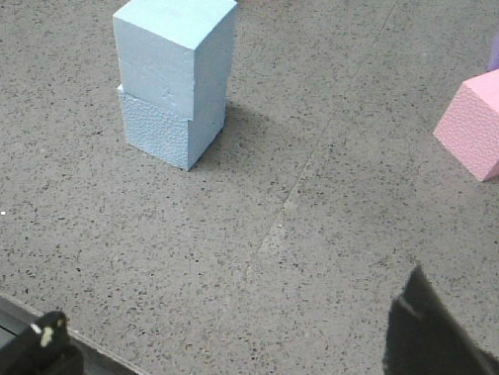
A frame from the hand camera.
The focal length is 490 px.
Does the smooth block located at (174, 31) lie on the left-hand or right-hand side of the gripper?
left
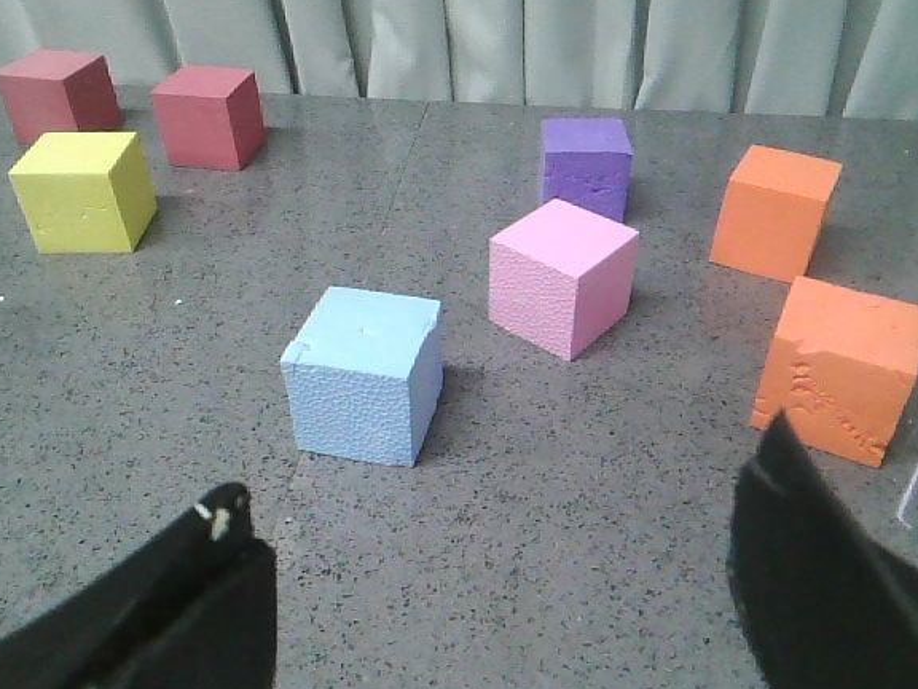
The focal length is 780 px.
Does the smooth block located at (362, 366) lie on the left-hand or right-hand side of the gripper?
left
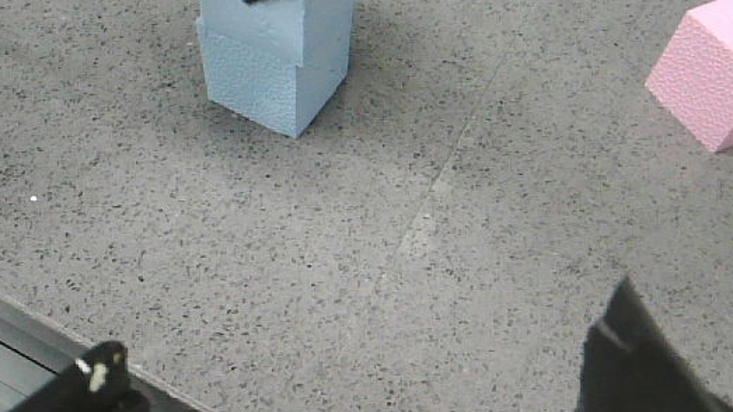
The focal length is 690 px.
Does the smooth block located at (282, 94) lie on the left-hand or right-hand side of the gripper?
left
